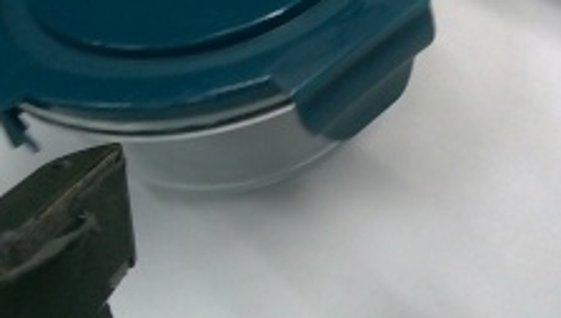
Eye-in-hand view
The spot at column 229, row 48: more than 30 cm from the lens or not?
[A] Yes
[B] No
B
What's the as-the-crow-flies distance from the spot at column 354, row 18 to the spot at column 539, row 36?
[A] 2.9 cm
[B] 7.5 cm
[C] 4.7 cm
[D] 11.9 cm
D
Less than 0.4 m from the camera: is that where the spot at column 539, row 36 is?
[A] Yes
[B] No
A
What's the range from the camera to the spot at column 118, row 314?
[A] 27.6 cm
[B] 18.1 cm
B
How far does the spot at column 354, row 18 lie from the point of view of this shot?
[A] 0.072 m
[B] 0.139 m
B
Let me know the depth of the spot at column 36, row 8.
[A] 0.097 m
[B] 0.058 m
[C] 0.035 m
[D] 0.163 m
D
